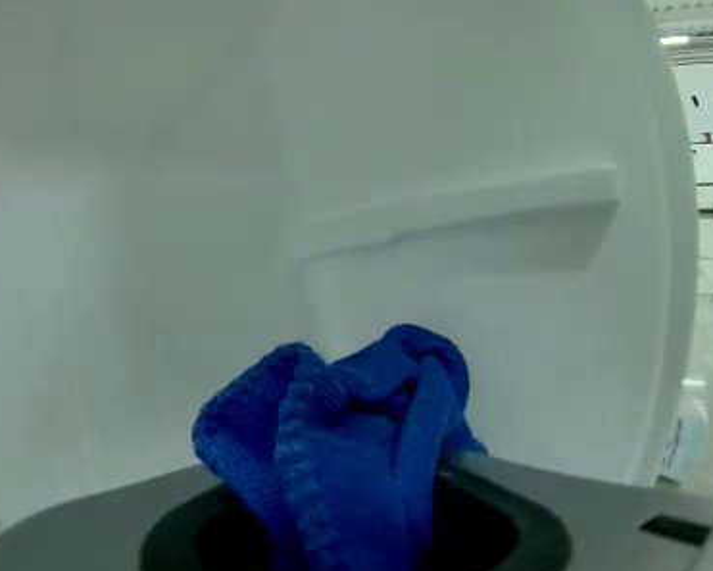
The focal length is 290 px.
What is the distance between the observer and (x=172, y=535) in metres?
0.045

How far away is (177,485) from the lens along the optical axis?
0.195 feet

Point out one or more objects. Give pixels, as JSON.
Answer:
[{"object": "bare white cabinet wall", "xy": [108, 177]}, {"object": "cloth", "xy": [343, 458]}]

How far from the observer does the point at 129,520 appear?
45 millimetres

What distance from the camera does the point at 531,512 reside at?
51 mm

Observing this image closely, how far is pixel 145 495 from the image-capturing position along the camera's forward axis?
0.053 metres

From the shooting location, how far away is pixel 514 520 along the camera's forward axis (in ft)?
0.163

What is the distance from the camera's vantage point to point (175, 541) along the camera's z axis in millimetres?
44
